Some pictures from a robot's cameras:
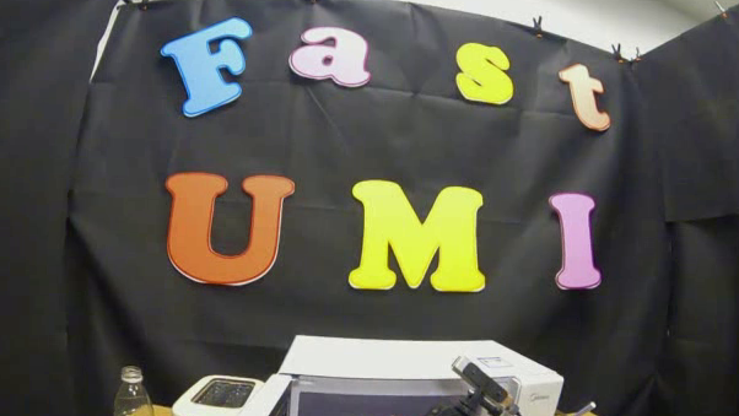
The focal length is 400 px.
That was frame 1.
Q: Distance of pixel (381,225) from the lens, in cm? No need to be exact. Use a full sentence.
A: The camera sees pixel (381,225) at a depth of 92 cm.
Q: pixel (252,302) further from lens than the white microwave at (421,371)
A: Yes.
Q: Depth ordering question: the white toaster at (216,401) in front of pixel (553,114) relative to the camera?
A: Yes.
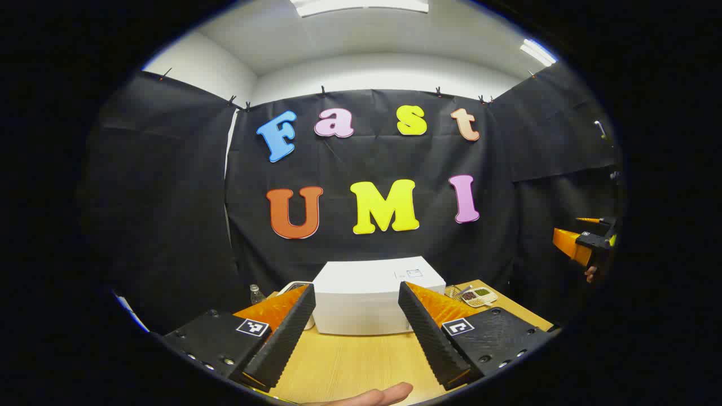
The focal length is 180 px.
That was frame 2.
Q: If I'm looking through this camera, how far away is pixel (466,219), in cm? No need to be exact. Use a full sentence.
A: The image puts pixel (466,219) at a depth of 83 cm.
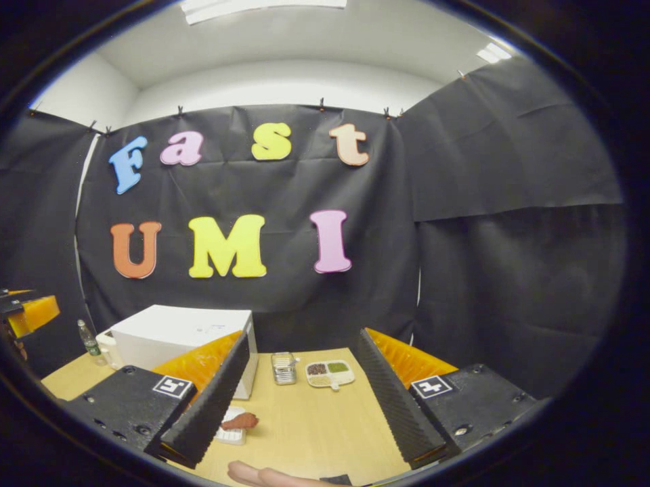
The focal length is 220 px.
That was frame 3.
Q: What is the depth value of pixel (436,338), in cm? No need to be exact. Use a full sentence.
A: Judging by eye, pixel (436,338) is 80 cm from the camera.
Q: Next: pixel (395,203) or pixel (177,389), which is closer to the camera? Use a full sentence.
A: Checking pixel (395,203) against pixel (177,389), the one with less depth is pixel (177,389).
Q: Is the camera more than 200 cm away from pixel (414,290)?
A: No.
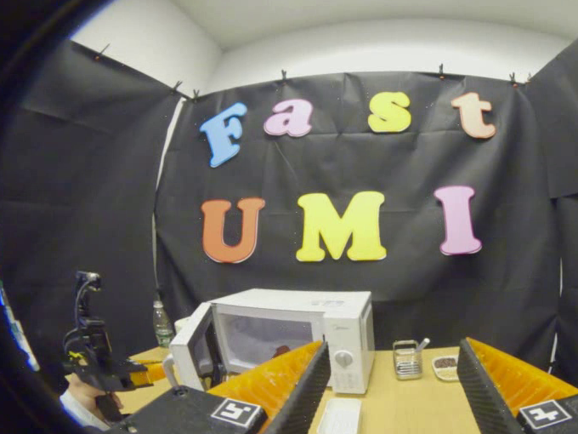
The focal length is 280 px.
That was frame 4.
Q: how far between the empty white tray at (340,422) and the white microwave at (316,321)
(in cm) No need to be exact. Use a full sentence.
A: Taking depth into account, the empty white tray at (340,422) and the white microwave at (316,321) are 27 cm apart.
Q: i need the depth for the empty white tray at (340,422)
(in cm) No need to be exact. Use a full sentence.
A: The empty white tray at (340,422) is at a depth of 37 cm.
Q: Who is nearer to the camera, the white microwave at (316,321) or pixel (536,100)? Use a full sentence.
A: Of pixel (536,100) and the white microwave at (316,321), the one nearer the lens is the white microwave at (316,321).
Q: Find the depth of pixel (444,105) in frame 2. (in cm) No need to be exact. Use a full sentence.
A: Pixel (444,105) in frame 2 sits 92 cm from the camera.
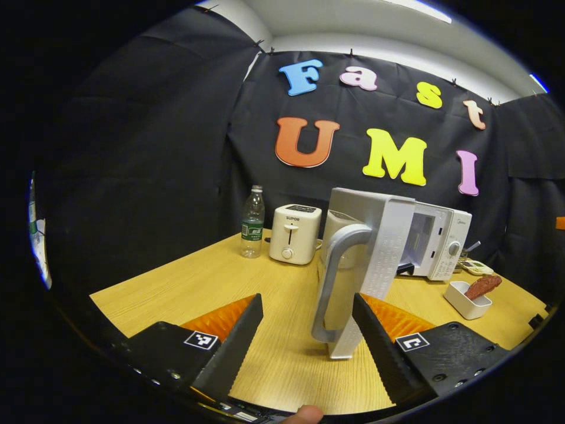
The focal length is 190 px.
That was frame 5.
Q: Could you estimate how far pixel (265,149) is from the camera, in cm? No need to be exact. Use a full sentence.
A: Relative to the camera, pixel (265,149) sits at a depth of 86 cm.
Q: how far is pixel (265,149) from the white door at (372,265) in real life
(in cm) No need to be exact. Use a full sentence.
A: In the real scene, the white door at (372,265) and pixel (265,149) are separated by 84 cm, point to point.
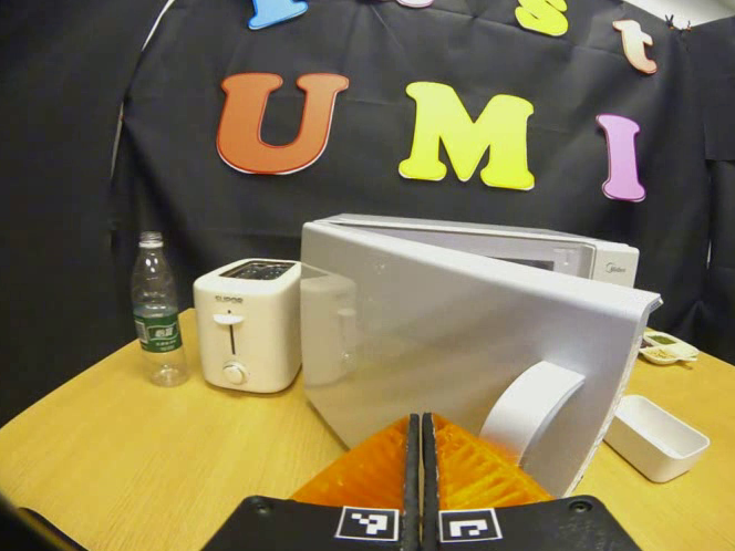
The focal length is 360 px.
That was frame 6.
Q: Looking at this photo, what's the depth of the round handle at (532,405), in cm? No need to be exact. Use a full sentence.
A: The distance from the camera to the round handle at (532,405) is 11 cm.
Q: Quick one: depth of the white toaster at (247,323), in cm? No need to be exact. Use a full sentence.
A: Relative to the camera, the white toaster at (247,323) sits at a depth of 39 cm.
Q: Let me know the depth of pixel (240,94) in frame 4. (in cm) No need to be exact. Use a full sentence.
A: Seen from the camera, pixel (240,94) in frame 4 lies at a depth of 139 cm.
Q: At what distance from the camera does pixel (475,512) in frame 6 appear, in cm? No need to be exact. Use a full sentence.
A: In camera coordinates, pixel (475,512) in frame 6 has a depth of 7 cm.
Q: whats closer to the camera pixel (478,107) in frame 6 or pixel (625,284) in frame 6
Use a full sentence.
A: Between pixel (478,107) in frame 6 and pixel (625,284) in frame 6, the one more in the foreground is pixel (625,284) in frame 6.
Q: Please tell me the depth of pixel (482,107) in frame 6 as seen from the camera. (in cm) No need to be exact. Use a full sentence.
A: The distance between the camera and pixel (482,107) in frame 6 comes out to 74 cm.
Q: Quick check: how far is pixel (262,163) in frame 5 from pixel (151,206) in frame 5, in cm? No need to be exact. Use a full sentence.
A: The vector from pixel (262,163) in frame 5 to pixel (151,206) in frame 5 has a length of 55 cm.
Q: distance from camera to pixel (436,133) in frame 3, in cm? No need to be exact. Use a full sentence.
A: In camera coordinates, pixel (436,133) in frame 3 has a depth of 76 cm.
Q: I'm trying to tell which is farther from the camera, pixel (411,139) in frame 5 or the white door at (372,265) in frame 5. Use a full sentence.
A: Comparing how far pixel (411,139) in frame 5 and the white door at (372,265) in frame 5 are from the camera, the farther is pixel (411,139) in frame 5.
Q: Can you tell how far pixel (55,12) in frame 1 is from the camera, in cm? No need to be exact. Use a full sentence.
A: The camera sees pixel (55,12) in frame 1 at a depth of 65 cm.
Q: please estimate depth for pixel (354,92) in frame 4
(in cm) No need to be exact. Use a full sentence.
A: From where the picture was taken, pixel (354,92) in frame 4 is about 118 cm away.
